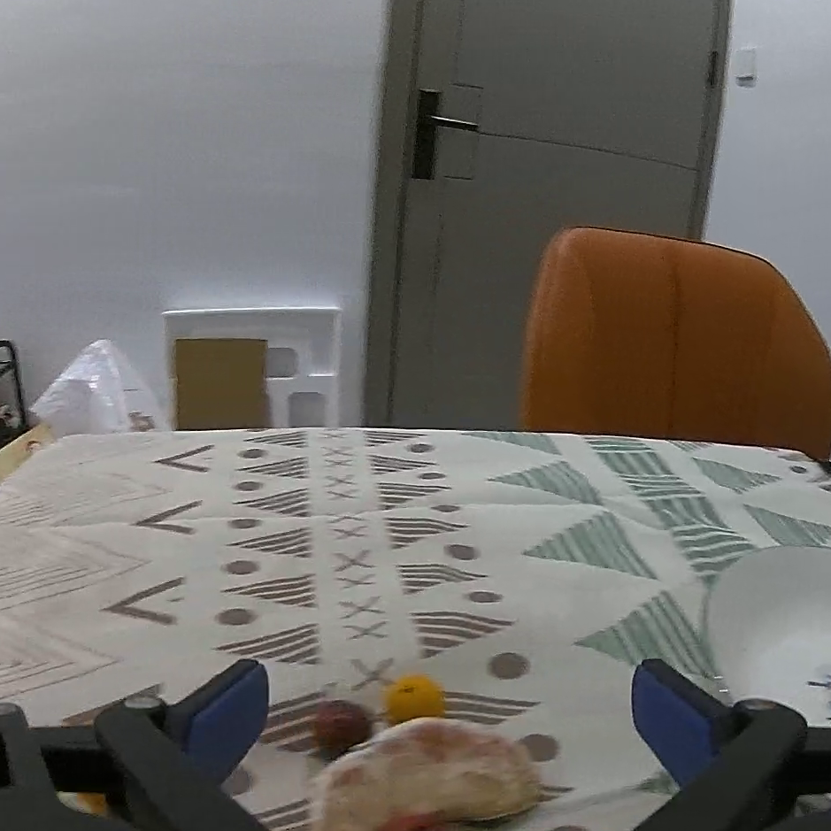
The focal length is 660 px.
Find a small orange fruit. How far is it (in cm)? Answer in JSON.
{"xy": [413, 698], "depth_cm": 26.4}
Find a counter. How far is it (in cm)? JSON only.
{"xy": [106, 559], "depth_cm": 34.8}
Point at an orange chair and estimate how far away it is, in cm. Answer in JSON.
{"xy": [677, 338], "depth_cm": 81.6}
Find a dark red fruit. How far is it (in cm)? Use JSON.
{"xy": [342, 725], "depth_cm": 24.7}
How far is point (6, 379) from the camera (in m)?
1.531
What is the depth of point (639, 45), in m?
1.370
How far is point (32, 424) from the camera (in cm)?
160.6
